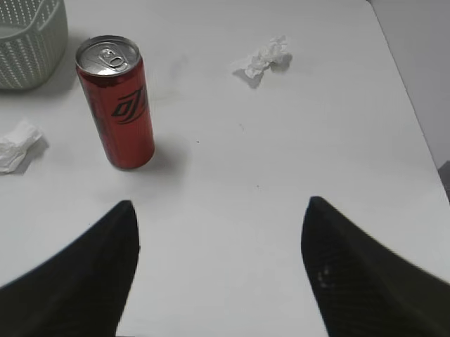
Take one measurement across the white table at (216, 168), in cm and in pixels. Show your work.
True span ~ 47.1 cm
Edges: (28, 168), (435, 168)
Span in the image = 435 - 28 = 407 px
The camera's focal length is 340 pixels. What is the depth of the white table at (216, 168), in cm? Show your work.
Distance from the camera = focal length * true span / span in the image = 340 * 47.1 / 407 = 39.3 cm
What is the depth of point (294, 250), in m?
0.345
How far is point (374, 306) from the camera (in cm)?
7.2
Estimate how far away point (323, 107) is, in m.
0.469
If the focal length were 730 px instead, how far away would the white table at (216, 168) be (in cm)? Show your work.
Distance from the camera = focal length * true span / span in the image = 730 * 47.1 / 407 = 84.5 cm
